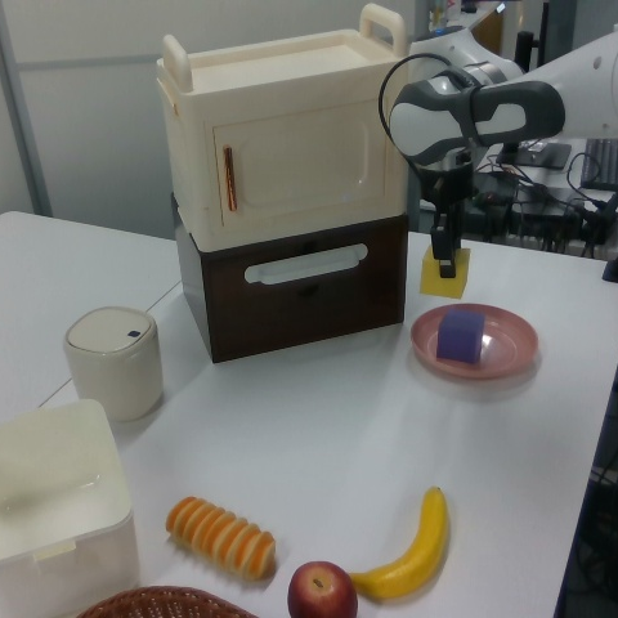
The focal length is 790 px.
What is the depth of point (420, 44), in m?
1.021
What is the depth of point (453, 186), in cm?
110.9
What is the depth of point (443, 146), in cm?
93.0
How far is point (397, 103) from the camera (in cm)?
96.5
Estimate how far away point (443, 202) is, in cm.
112.4
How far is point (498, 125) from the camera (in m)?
0.846
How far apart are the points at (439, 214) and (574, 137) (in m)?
0.333
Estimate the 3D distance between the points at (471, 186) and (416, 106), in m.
0.236
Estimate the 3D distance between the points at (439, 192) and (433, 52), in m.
0.199
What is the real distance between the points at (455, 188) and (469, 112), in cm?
24.9
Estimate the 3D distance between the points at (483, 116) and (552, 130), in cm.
8.0
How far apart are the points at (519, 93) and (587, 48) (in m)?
0.074
